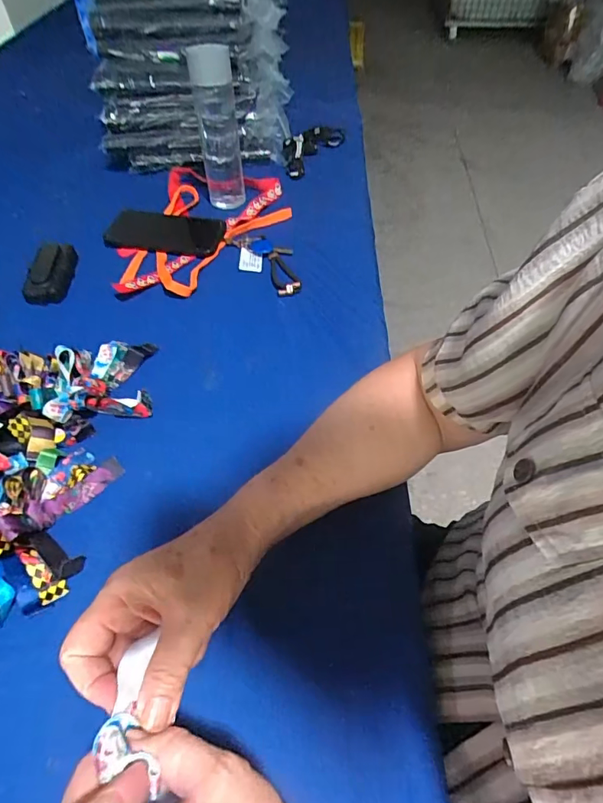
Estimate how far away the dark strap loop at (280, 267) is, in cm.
61.1
